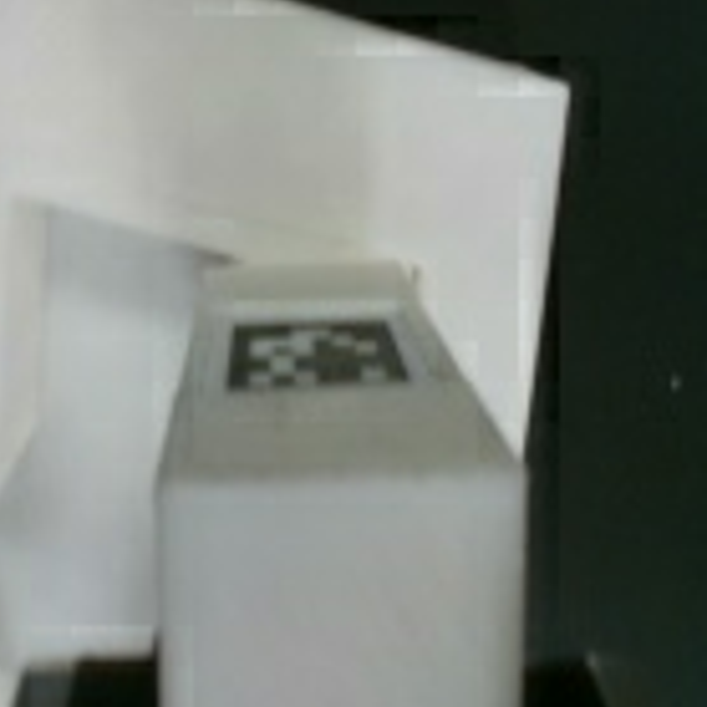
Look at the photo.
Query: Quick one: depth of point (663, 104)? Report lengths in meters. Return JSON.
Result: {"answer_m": 0.164}
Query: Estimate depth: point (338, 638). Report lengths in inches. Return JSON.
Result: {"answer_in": 2.8}
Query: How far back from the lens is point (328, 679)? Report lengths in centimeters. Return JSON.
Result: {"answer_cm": 7.1}
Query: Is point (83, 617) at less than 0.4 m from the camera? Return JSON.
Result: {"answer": true}
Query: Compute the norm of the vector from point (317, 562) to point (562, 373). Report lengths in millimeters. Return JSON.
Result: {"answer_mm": 110}
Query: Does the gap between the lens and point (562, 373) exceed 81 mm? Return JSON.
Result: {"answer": true}
